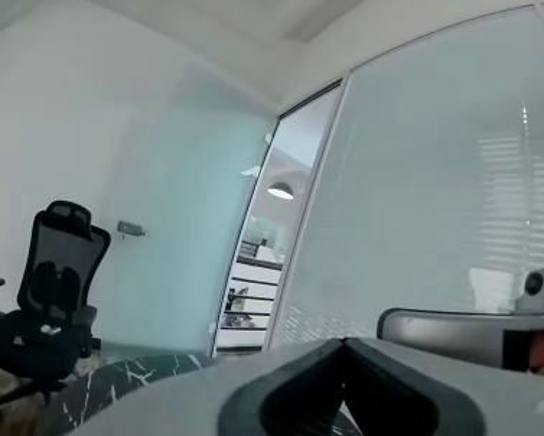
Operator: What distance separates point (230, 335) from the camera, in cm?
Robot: 223.2 cm.
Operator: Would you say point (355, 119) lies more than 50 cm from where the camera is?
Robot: Yes
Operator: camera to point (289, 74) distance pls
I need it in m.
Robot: Depth: 2.251 m.
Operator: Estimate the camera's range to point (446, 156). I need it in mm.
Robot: Around 543 mm.
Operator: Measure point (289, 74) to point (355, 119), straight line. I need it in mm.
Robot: Estimated: 1655 mm.
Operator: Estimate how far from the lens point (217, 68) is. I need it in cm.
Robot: It's roughly 188.0 cm from the lens.
